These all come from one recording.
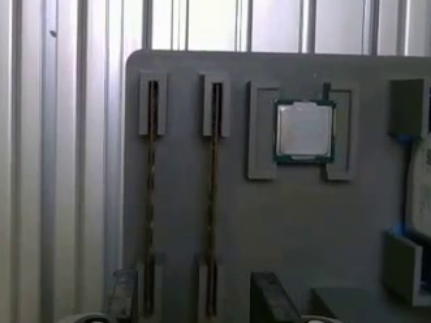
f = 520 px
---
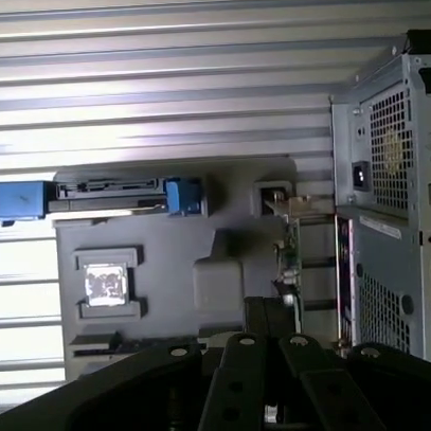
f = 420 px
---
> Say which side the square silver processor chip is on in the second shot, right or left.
Left.
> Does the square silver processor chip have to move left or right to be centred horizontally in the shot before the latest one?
Left.
